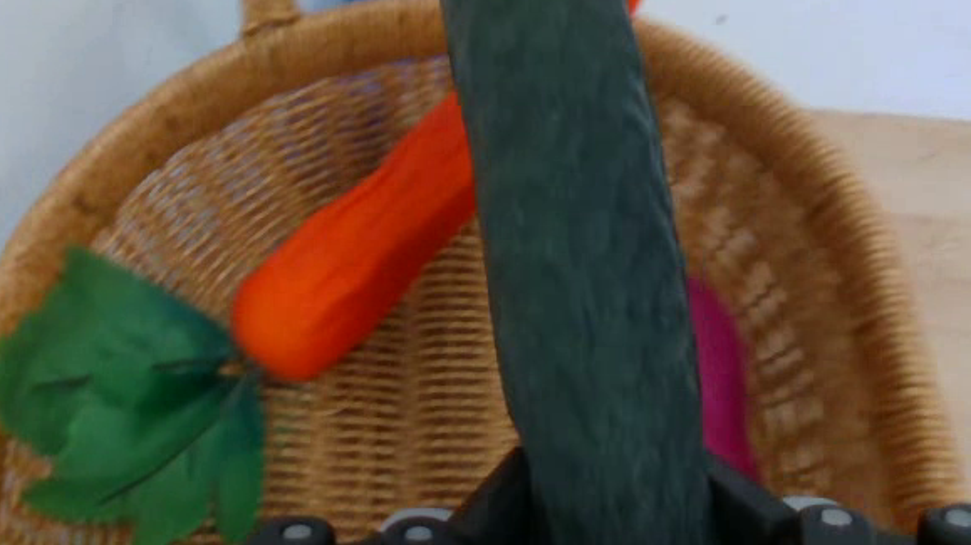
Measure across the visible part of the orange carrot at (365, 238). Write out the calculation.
Real size ≈ 3.7 cm
Opposite edges: (332, 203), (410, 284)
Size in the image = √((410 - 332)² + (284 - 203)²) = 112 px
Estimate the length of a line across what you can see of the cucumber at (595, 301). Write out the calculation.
Real size ≈ 3.2 cm
Opposite edges: (492, 318), (685, 287)
Size in the image = √((685 - 492)² + (318 - 287)²) = 195 px
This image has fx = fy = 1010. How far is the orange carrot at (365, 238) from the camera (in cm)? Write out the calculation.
Depth = focal length · real size / size in the image = 1010 · 3.7 / 112 = 33.4 cm
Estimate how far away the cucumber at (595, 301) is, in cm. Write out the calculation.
Depth = focal length · real size / size in the image = 1010 · 3.2 / 195 = 16.6 cm
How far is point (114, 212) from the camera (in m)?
0.339
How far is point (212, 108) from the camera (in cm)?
34.6
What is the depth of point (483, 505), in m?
0.156
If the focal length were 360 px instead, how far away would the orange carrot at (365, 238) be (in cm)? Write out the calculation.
Depth = focal length · real size / size in the image = 360 · 3.7 / 112 = 11.9 cm
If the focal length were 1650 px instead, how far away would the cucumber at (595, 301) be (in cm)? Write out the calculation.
Depth = focal length · real size / size in the image = 1650 · 3.2 / 195 = 27.1 cm
